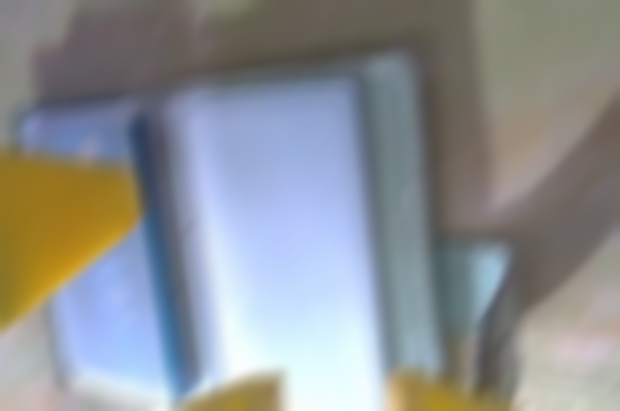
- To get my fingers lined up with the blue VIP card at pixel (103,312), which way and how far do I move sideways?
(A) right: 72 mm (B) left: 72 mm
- B
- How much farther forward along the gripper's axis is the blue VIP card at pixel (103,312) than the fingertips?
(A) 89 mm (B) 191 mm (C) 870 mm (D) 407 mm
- A
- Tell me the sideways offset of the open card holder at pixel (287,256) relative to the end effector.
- left: 11 mm
